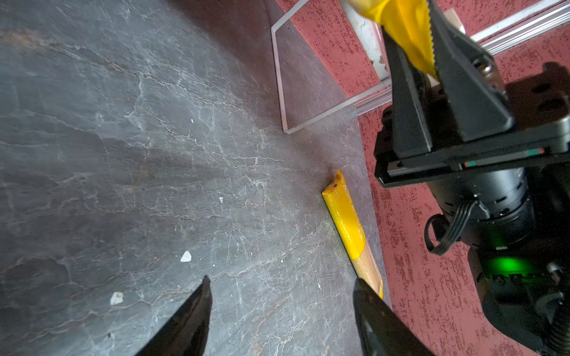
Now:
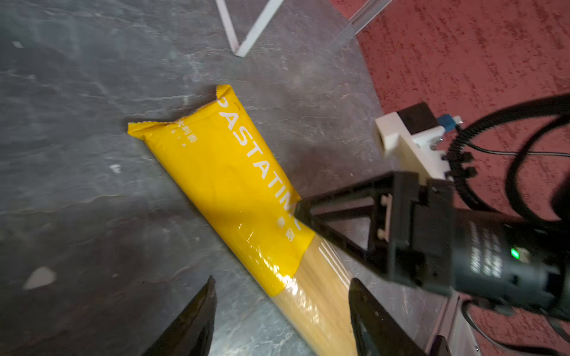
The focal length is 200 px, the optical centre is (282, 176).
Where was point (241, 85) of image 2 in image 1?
[285, 153]
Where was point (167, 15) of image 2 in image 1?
[253, 103]
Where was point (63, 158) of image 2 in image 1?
[201, 189]
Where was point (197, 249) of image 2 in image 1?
[250, 261]
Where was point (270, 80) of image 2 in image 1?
[301, 150]
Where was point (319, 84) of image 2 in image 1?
[329, 155]
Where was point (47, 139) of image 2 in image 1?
[197, 177]
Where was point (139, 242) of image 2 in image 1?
[226, 248]
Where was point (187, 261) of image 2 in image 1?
[245, 267]
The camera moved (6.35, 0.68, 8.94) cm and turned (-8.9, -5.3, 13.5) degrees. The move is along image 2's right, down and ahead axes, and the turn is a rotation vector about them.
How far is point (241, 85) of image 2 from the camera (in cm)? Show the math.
Match in image 1: (285, 153)
Lens distortion: small
With the camera's turn undone = (285, 153) rotated by (8.9, 5.3, -13.5) degrees = (294, 118)
Shift in x = 294 − 241 = 53 px
Pixels from centre = 294 − 282 = 12 px
Depth = (focal length × move right − pixels from centre × move ahead) ÷ shift = (200 × 6.35 − 12 × 8.94) ÷ 53 = (1270 − 107.28) ÷ 53 = 1162.72 ÷ 53 = 21.9 cm
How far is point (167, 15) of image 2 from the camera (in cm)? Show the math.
Match in image 1: (253, 103)
Lens distortion: small, but non-square pixels can throw off triangulation
Estimated depth ≈ 18.4 cm
